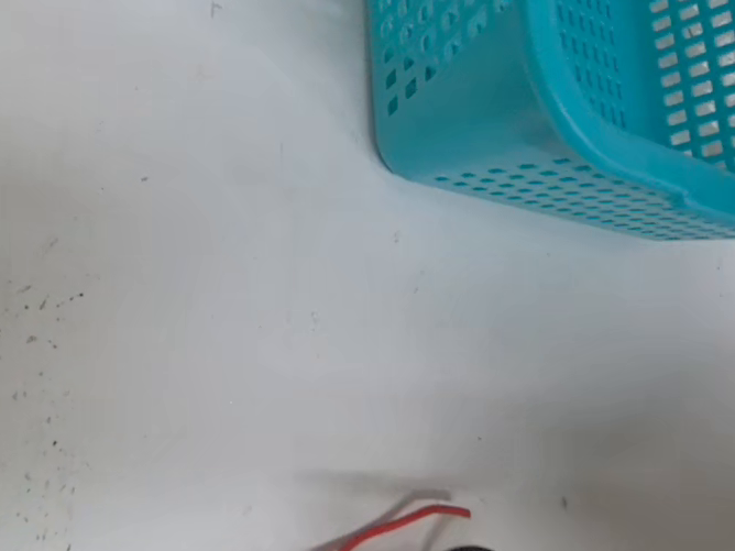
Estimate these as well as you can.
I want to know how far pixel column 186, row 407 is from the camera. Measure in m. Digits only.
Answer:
0.224
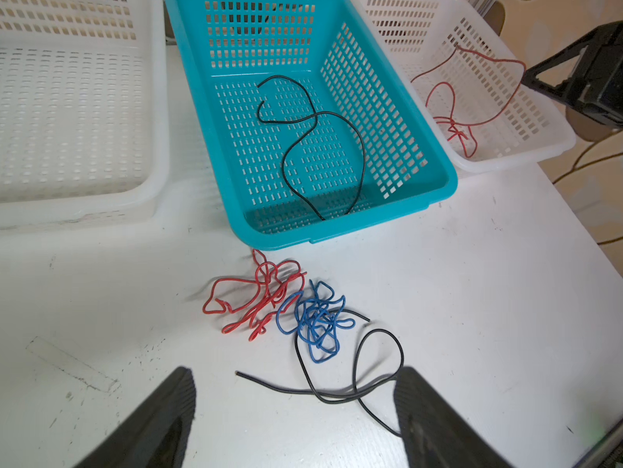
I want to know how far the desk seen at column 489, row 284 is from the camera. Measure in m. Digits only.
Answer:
0.394
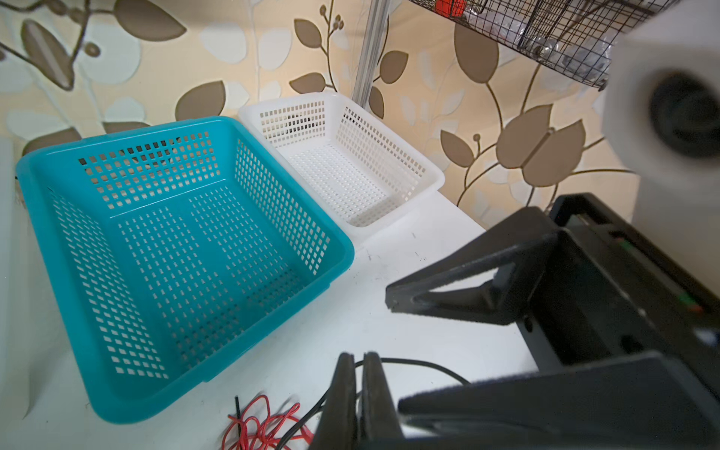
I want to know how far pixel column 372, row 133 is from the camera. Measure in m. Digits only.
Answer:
0.567
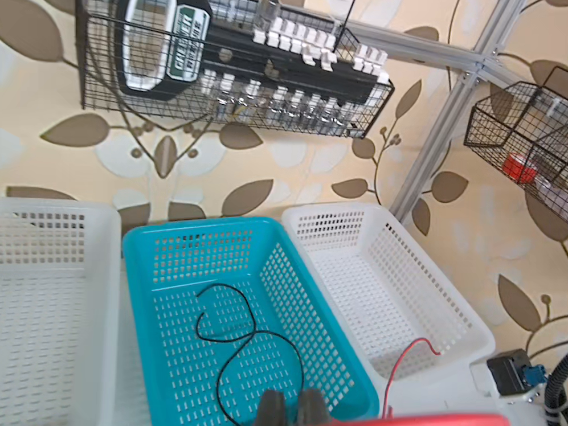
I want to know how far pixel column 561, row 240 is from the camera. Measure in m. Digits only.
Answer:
0.676
